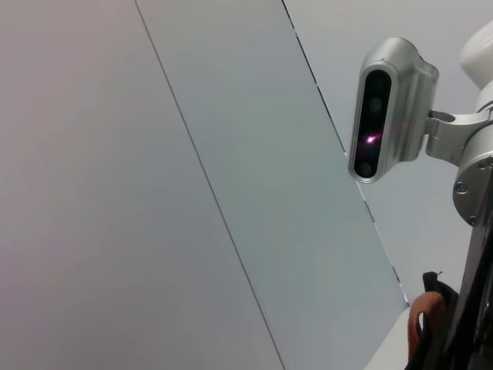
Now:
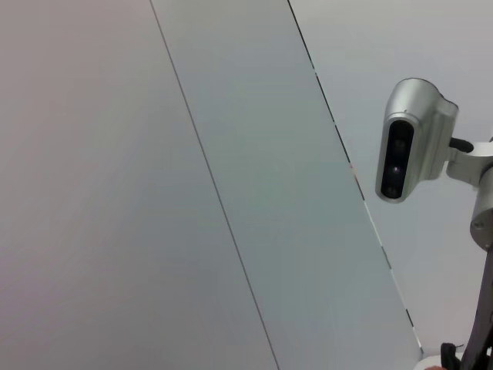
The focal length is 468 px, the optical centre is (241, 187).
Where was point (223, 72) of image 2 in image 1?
[198, 33]
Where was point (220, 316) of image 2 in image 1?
[205, 278]
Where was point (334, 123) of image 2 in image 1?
[316, 85]
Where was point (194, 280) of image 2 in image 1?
[177, 244]
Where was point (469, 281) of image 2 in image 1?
[453, 235]
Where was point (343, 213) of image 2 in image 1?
[327, 174]
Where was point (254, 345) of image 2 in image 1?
[240, 305]
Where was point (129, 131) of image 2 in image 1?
[101, 96]
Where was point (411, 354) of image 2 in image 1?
[398, 308]
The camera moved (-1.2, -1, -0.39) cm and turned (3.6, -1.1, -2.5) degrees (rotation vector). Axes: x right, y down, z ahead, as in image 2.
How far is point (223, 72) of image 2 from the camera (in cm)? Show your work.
In image 1: (198, 33)
Lens distortion: small
Corrected for the turn = (198, 33) rotated by (-3.6, 1.1, 2.5) degrees = (214, 64)
Shift in x = 214 - 223 = -9 px, too small to triangulate
Depth: about 65.2 cm
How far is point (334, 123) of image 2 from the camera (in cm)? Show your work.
In image 1: (316, 85)
Lens distortion: small
Corrected for the turn = (316, 85) rotated by (-3.6, 1.1, 2.5) degrees = (328, 119)
Shift in x = 328 - 334 = -6 px, too small to triangulate
Depth: about 87.0 cm
